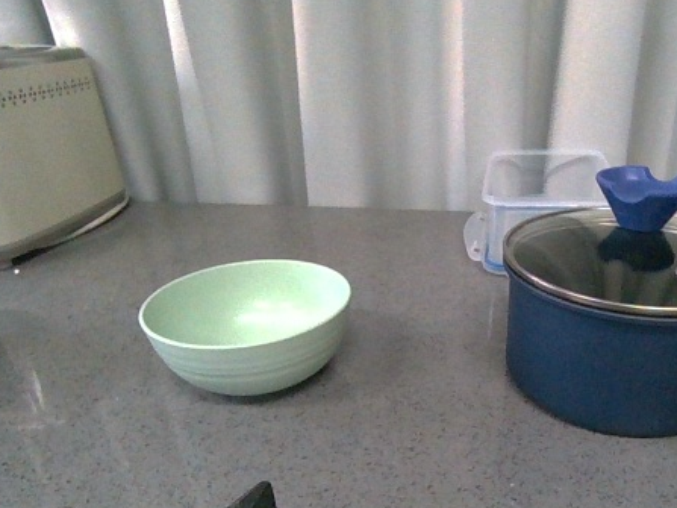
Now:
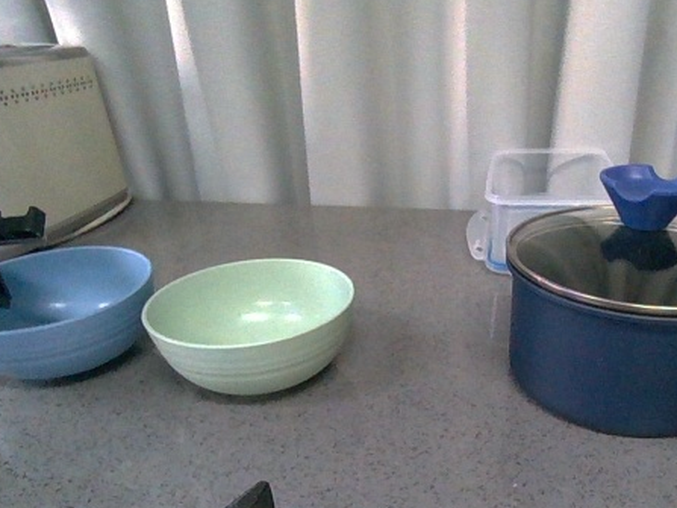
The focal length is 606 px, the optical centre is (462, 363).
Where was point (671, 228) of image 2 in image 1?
[667, 229]
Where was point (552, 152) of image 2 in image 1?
[549, 153]
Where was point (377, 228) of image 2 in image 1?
[375, 229]
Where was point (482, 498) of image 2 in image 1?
[479, 497]
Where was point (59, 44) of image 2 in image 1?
[57, 46]
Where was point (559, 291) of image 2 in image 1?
[555, 292]
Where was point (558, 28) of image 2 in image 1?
[554, 30]
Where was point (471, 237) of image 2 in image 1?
[469, 238]
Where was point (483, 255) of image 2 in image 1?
[481, 256]
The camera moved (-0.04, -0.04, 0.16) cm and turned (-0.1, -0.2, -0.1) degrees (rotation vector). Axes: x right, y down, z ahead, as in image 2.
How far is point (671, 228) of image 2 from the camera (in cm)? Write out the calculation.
Match in image 1: (667, 229)
Lens distortion: small
With the camera's turn undone = (667, 229) rotated by (0.1, 0.2, 0.1) degrees = (670, 228)
Shift in x = 670 - 671 = -1 px, too small to triangulate
Estimated depth ~ 41.2 cm
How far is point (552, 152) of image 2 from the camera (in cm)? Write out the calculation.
Match in image 1: (549, 153)
Lens distortion: small
With the camera's turn undone = (549, 153) rotated by (0.1, 0.2, 0.1) degrees = (552, 152)
Shift in x = 552 - 552 = 0 px, too small to triangulate
Estimated depth ~ 72.9 cm
